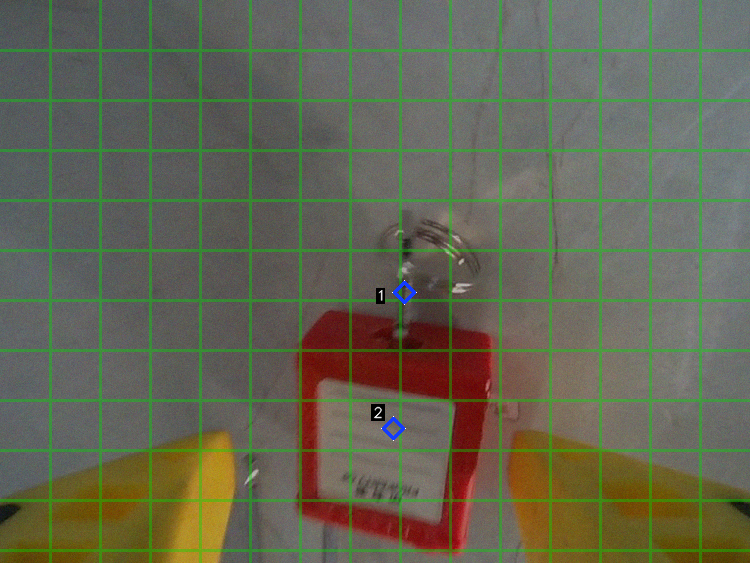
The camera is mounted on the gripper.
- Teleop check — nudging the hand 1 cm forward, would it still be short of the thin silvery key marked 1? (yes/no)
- Yes.
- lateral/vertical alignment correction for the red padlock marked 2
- Right: 0.4 cm, then up: 0.7 cm.
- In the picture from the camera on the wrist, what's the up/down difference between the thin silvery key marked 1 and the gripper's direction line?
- Up: 2.5 cm.
